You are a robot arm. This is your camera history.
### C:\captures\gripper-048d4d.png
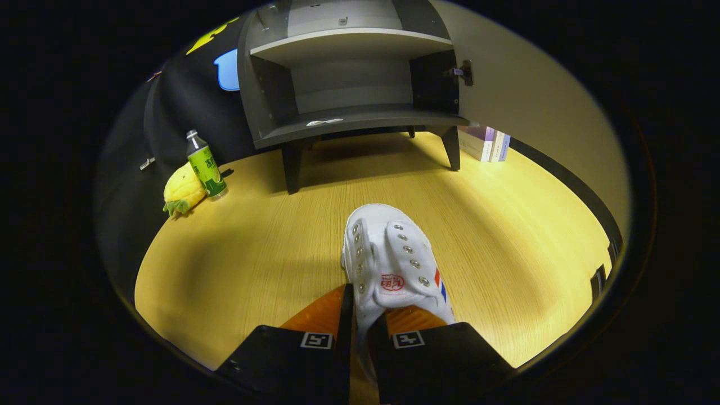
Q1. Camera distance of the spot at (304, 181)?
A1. Approx. 33 cm.

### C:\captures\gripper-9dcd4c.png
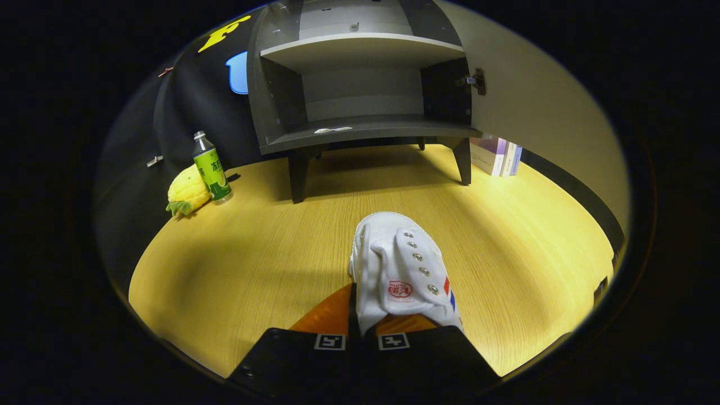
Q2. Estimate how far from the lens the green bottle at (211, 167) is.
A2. Approx. 29 cm.

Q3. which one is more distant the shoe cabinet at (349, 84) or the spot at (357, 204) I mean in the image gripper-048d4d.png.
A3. The shoe cabinet at (349, 84).

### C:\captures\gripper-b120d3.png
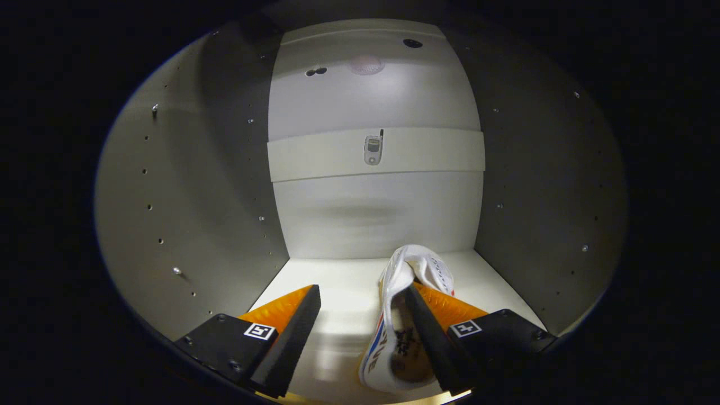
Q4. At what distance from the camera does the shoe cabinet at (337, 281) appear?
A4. Approx. 24 cm.

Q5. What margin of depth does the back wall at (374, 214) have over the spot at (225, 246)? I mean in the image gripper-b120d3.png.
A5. Approx. 12 cm.

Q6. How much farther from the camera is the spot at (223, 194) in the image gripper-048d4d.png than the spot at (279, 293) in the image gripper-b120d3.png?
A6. 14 cm.

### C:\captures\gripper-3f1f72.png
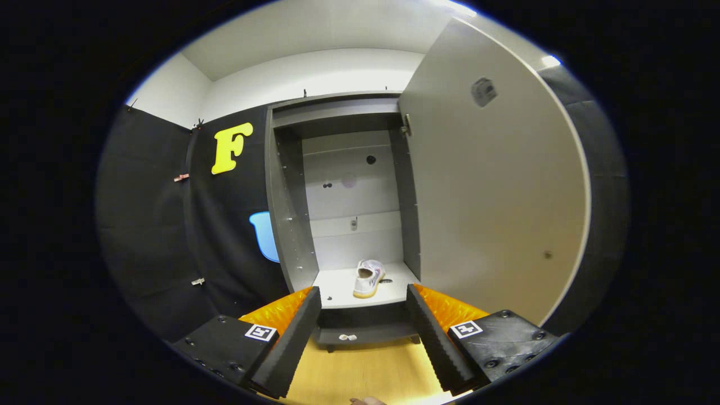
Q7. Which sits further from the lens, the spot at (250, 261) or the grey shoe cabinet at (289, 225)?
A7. The spot at (250, 261).

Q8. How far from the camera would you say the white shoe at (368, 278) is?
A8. Approx. 50 cm.

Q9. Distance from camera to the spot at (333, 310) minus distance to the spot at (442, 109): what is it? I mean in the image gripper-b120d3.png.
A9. Approx. -4 cm.

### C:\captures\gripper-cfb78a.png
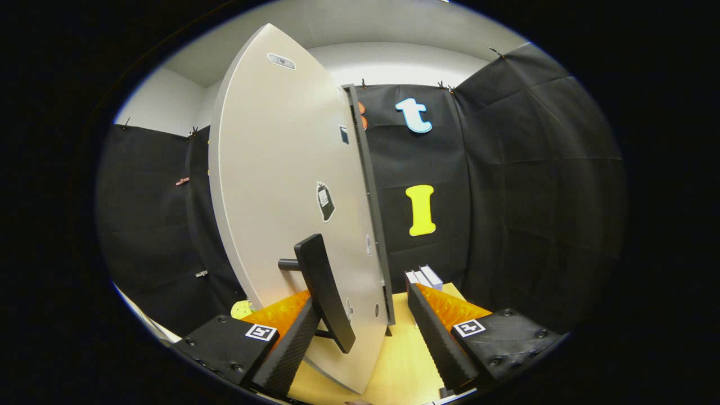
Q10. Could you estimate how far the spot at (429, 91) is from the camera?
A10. Approx. 90 cm.

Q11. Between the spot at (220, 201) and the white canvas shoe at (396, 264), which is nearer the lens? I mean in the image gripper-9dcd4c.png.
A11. The white canvas shoe at (396, 264).

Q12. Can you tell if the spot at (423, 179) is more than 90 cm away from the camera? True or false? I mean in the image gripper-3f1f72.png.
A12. False.

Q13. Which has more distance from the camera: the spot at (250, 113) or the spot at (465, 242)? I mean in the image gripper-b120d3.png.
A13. The spot at (465, 242).

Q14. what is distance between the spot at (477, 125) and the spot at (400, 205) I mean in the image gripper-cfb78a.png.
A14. Approx. 71 cm.

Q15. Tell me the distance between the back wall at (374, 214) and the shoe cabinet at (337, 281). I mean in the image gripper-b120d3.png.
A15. Approx. 13 cm.

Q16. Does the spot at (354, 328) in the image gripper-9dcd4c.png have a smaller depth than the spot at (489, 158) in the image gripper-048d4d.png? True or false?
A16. True.

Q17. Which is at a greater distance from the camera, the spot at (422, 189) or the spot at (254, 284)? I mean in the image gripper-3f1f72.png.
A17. The spot at (254, 284).

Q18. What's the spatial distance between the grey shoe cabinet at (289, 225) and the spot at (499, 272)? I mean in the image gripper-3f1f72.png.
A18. Approx. 48 cm.

